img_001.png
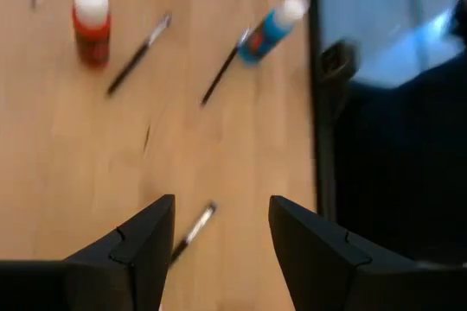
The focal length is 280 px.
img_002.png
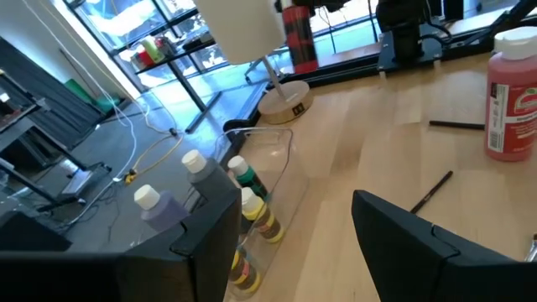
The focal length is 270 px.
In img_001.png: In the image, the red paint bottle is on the left.
